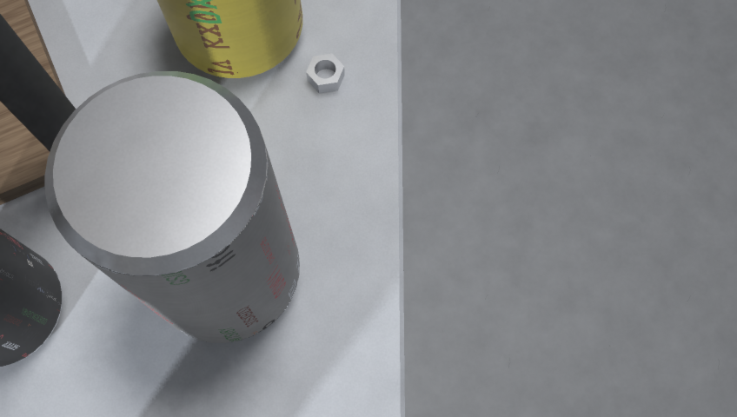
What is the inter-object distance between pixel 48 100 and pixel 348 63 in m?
0.145

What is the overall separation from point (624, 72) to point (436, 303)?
0.576 m

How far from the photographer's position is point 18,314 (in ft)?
0.954

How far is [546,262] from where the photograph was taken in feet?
4.253

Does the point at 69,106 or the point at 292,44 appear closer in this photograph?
the point at 69,106

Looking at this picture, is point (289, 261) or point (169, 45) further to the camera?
point (169, 45)

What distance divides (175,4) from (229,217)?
137mm

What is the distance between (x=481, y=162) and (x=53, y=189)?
1182mm

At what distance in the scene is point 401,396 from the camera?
31.8 centimetres

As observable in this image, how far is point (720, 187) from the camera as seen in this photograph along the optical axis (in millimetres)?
1343

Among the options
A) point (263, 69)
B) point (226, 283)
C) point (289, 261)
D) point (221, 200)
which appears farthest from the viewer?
point (263, 69)

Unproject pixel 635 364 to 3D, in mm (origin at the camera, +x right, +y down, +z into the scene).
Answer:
(439, 256, 1238)

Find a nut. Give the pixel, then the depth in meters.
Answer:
(322, 64), 0.366 meters

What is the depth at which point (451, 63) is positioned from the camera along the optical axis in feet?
4.686

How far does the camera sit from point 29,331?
304 millimetres

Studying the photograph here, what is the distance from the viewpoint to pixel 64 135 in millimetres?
224

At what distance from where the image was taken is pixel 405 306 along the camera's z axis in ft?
4.169

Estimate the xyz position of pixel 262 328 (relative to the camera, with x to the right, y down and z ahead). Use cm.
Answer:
(-4.5, 5.1, 31.9)
